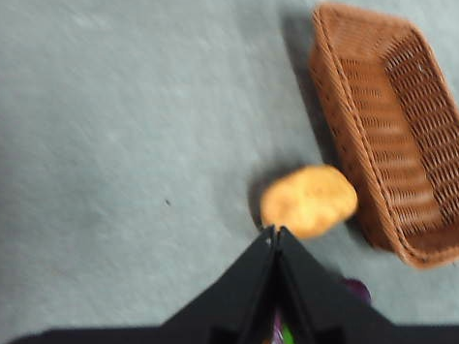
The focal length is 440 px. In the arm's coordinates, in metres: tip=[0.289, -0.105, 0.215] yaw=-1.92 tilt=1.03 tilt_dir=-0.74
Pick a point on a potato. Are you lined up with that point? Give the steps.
Potato: at (309, 201)
Where the gripper would land if lowered vertically: (104, 342)
Gap right in the image ≈ 0.125 m
Gap up in the image ≈ 0.105 m
Image right, in the arm's axes = (cos(yaw), sin(yaw)) = (cos(-1.92), sin(-1.92)) = (-0.342, -0.940)
Image up, in the arm's axes = (-sin(yaw), cos(yaw)) = (0.940, -0.342)
Move = gap right × image right + gap up × image up = 0.125 × (-0.342, -0.940) + 0.105 × (0.940, -0.342) = (0.056, -0.153) m
New position = tip + move = (0.289, -0.105) + (0.056, -0.153) = (0.345, -0.258) m
Distance to move = √(0.056² + (-0.153)²) = 0.163 m
Lined up (within 0.02 m)? 0.163 ≥ 0.02, so no
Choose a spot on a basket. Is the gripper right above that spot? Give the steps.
Basket: at (404, 134)
Where the gripper would land if lowered vertically: (104, 342)
Gap right in the image ≈ 0.305 m
Gap up in the image ≈ 0.258 m
Image right, in the arm's axes = (cos(yaw), sin(yaw)) = (cos(-1.92), sin(-1.92)) = (-0.342, -0.940)
Image up, in the arm's axes = (-sin(yaw), cos(yaw)) = (0.940, -0.342)
Move = gap right × image right + gap up × image up = 0.305 × (-0.342, -0.940) + 0.258 × (0.940, -0.342) = (0.138, -0.375) m
New position = tip + move = (0.289, -0.105) + (0.138, -0.375) = (0.427, -0.480) m
Distance to move = √(0.138² + (-0.375)²) = 0.400 m
Lined up (within 0.02 m)? 0.400 ≥ 0.02, so no
